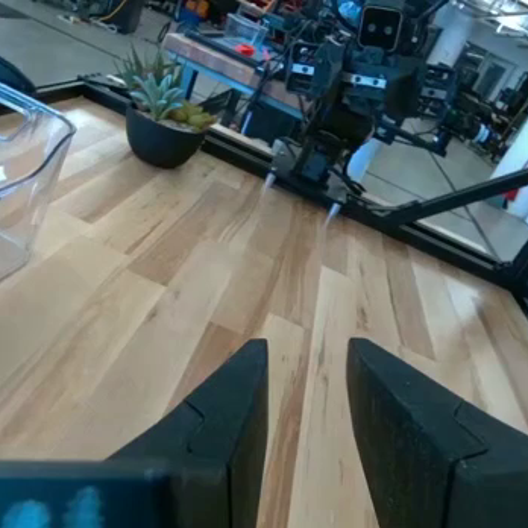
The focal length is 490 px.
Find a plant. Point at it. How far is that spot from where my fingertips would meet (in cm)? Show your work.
Where the fingertips would meet: pixel (314, 363), depth: about 11.0 cm
Plant: pixel (155, 96), depth: about 58.1 cm
Forward = object depth - fingertip depth = 58.1 - 11.0 = 47.1 cm
Right of the fingertips: about -14.4 cm
Down from the fingertips: about -23.4 cm
Total distance = sqrt(forward^2 + right^2 + down^2) = sqrt(47.1^2 + (-14.4)^2 + (-23.4)^2) = 54.5 cm
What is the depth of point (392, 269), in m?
0.655
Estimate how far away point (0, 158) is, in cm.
48.2
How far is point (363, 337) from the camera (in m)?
0.477
